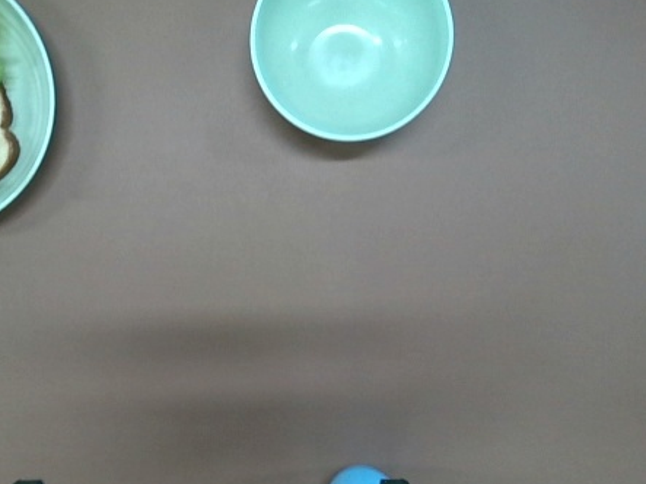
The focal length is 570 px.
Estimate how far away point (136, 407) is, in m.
0.458
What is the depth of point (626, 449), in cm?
45.4
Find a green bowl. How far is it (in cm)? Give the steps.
Pixel: (353, 16)
Opposite edges: (251, 37), (452, 37)
Size in the image = 452 - 251 = 201 px
True size ≈ 13.5 cm
Distance from the camera = focal length * true size / size in the image = 570 * 13.5 / 201 = 38.3 cm
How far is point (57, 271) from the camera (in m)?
0.449
